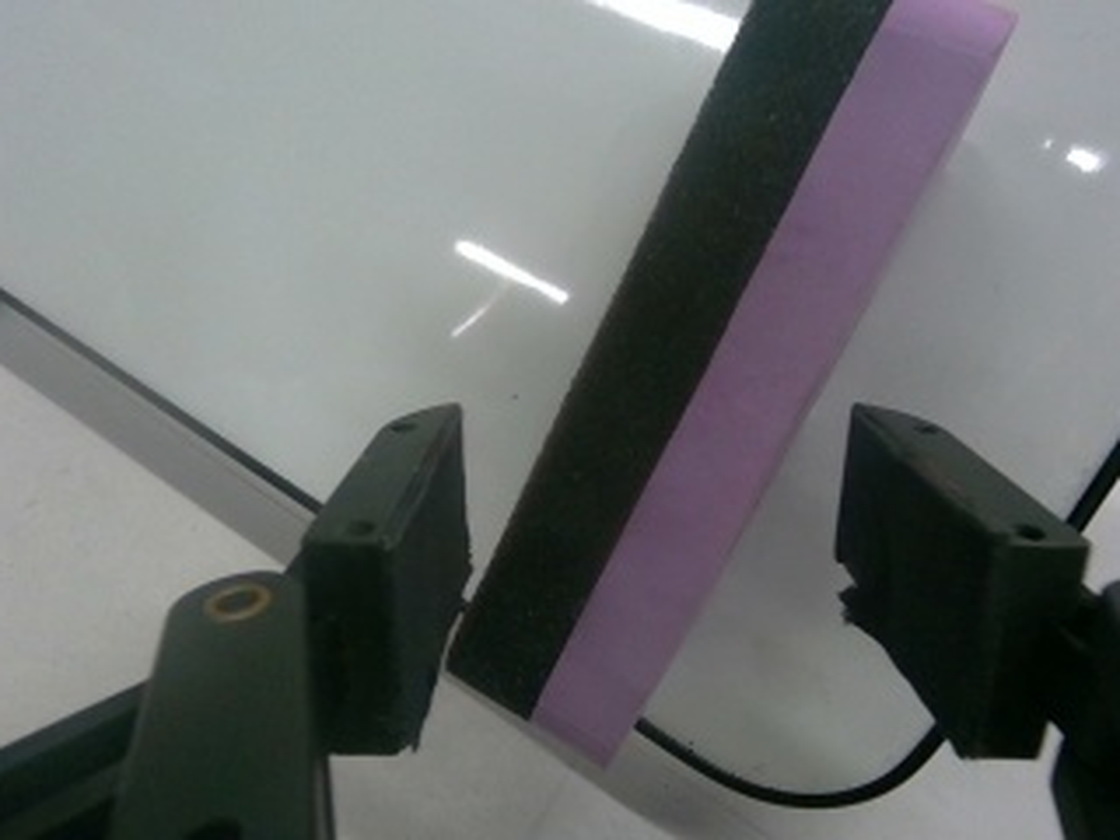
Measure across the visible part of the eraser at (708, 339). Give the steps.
True size ≈ 2.7 cm
Edge pixels: (618, 294), (815, 392)
Size in pixels = √((815 - 618)² + (392 - 294)²) = 220 px
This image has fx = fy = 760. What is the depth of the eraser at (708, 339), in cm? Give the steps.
Depth = focal length × true size / size in pixels = 760 × 2.7 / 220 = 9.3 cm
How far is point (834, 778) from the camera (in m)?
0.140
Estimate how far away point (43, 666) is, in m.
0.171
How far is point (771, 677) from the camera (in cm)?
14.2
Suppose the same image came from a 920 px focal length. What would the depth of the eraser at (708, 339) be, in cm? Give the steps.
Depth = focal length × true size / size in pixels = 920 × 2.7 / 220 = 11.3 cm
